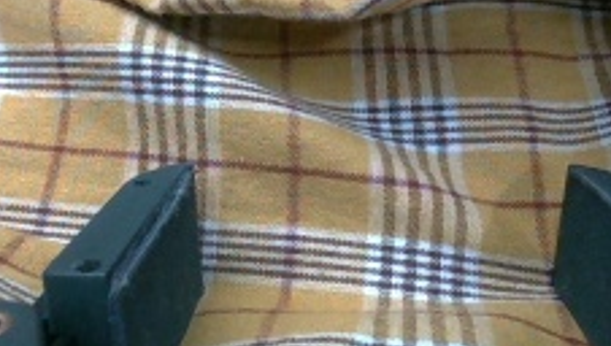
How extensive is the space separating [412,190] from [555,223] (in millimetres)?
29

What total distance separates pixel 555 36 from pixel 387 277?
6.8 cm

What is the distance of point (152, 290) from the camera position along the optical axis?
77 mm

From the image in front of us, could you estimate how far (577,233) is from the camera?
0.298 feet

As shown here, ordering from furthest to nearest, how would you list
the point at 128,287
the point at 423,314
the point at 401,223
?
the point at 401,223 → the point at 423,314 → the point at 128,287

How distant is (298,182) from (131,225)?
0.155 ft

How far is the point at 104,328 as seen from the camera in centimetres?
6.9

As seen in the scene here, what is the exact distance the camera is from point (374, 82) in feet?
0.430

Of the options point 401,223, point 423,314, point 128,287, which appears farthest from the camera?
point 401,223

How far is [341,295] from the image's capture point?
102mm

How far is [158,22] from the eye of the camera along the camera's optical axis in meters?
0.132

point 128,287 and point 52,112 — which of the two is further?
point 52,112

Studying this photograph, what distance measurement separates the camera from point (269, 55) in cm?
13.3

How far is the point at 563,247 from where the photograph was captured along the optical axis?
0.095 m

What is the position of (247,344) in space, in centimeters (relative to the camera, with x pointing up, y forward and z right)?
(-2.5, 8.7, -0.9)

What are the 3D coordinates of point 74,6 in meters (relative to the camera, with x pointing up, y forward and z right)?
(0.037, 0.133, -0.052)

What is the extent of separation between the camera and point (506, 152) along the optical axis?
0.409 feet

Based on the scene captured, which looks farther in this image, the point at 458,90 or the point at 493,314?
the point at 458,90

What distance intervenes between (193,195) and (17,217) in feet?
0.162

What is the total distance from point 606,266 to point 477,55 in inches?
2.45

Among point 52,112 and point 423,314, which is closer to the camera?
point 423,314

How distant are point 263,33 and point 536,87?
0.204 feet

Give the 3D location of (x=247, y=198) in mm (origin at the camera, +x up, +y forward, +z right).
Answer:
(-5, 118, -11)
